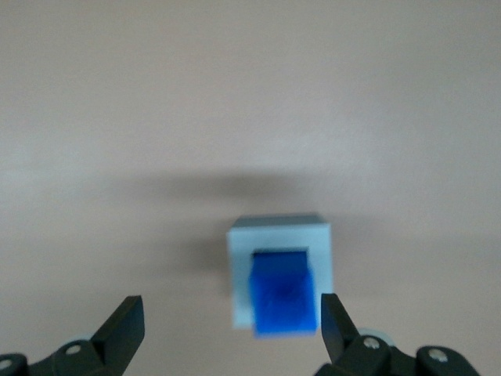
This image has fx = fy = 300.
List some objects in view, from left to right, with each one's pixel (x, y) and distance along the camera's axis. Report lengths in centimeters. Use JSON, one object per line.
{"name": "light blue box", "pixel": [248, 234], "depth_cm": 27.6}
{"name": "blue block", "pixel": [281, 283], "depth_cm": 22.1}

